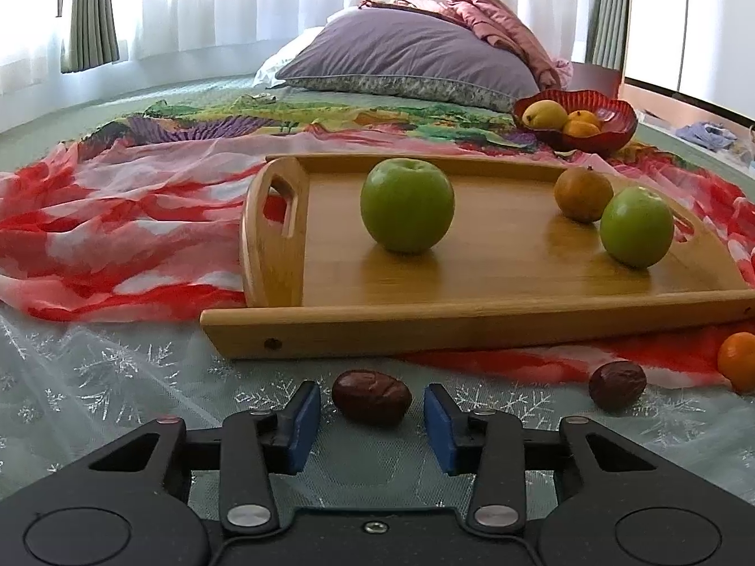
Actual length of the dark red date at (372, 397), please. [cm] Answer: 3.0 centimeters.
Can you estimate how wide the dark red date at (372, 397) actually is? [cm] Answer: Maybe 2.1 centimeters.
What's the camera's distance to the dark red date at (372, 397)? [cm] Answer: Around 15.3 centimeters.
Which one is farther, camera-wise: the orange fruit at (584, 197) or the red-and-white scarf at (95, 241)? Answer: The orange fruit is further.
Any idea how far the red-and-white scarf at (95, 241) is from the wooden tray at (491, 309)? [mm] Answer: Around 253 millimeters.
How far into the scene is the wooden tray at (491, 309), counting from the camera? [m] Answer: Approximately 0.184 meters.
